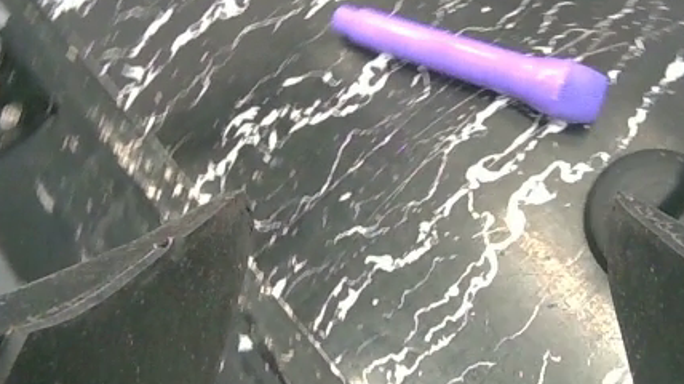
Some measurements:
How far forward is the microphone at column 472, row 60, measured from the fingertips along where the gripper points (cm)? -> Around 28.0 cm.
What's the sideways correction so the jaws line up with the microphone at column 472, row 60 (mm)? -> Right 34 mm.
